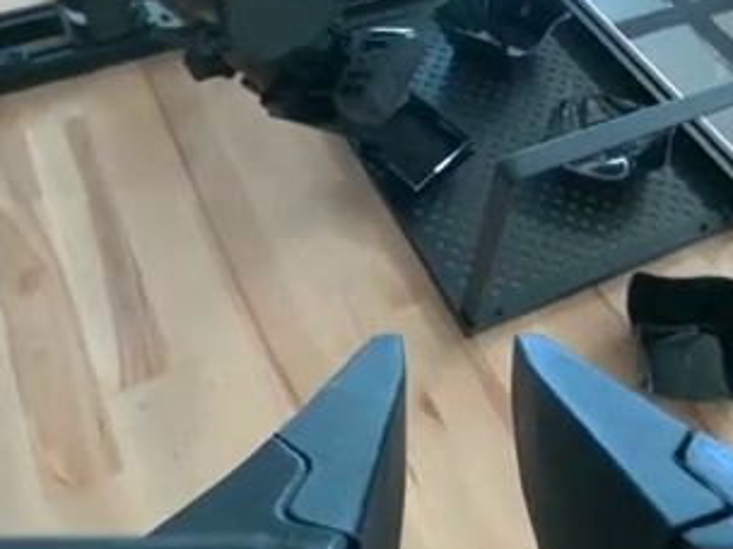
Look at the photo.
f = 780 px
greater camera distance (the surface at (x=160, y=167), the surface at (x=336, y=338)): The surface at (x=160, y=167).
direct distance the surface at (x=160, y=167)–the surface at (x=336, y=338): 19 cm.
the surface at (x=225, y=502) depth from viewpoint: 6 cm.
